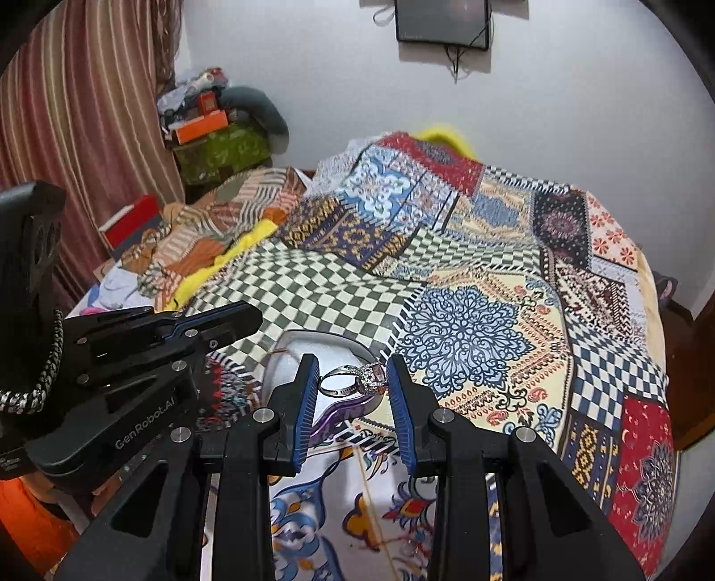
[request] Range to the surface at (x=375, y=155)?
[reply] 50.3 centimeters
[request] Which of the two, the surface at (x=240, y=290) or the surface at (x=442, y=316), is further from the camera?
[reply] the surface at (x=240, y=290)
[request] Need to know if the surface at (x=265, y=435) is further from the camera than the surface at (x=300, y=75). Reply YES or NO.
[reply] NO
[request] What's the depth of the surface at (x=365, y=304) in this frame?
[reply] 28.9 centimeters
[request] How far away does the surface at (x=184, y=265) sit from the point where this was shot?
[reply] 61.0 centimeters
